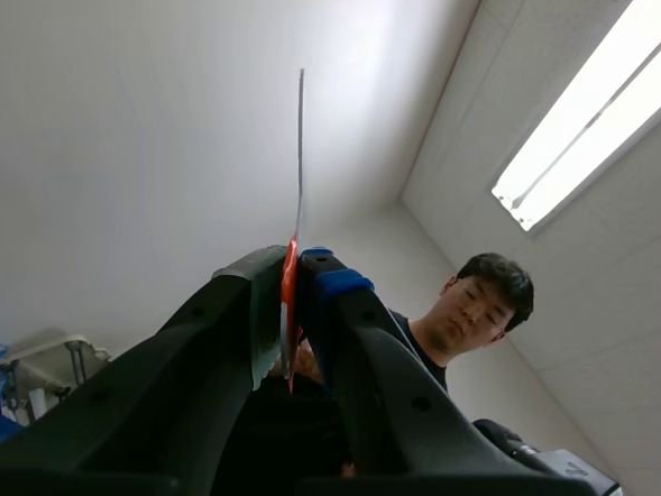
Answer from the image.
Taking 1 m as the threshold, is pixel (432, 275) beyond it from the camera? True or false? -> True
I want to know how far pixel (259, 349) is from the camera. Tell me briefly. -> That's 0.11 m.
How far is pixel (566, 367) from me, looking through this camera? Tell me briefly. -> I'd say 1.95 m.
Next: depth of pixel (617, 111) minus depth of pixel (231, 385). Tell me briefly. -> About 1.17 m further away.
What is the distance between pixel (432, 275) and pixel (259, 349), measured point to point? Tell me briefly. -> Estimated: 2.36 m.
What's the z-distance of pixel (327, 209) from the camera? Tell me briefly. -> It's 2.16 m away.
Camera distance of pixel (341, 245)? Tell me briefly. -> Looks like 2.42 m.
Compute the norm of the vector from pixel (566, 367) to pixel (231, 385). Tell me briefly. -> ~2.21 m
